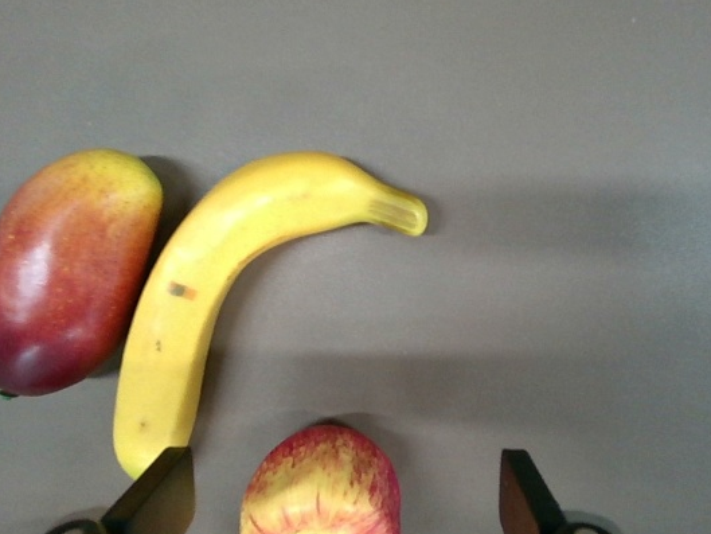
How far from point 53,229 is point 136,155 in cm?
6.3

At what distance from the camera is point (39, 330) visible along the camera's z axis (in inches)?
8.69

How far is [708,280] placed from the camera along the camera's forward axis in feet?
0.76

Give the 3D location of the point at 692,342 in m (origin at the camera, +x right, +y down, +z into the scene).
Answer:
(0.159, 0.035, 0.236)

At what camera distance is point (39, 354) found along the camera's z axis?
0.736ft

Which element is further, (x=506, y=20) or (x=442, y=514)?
(x=442, y=514)

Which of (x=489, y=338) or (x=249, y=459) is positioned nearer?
(x=489, y=338)

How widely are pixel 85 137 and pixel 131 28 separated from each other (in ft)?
0.19

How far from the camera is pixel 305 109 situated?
0.25m

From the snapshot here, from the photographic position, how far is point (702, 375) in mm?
236

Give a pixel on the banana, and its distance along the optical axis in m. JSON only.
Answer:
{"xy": [214, 288], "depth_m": 0.229}

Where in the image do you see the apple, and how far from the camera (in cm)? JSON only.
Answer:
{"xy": [320, 510], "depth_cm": 19.9}

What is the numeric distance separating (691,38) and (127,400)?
29.9cm

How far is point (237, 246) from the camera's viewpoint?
0.739 feet

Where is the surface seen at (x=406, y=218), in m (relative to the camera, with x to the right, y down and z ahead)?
(0.022, -0.021, 0.227)

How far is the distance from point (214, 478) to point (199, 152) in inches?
6.59

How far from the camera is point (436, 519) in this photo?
0.849 ft

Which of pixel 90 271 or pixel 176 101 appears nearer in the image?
pixel 90 271

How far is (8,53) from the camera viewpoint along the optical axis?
26.8 centimetres
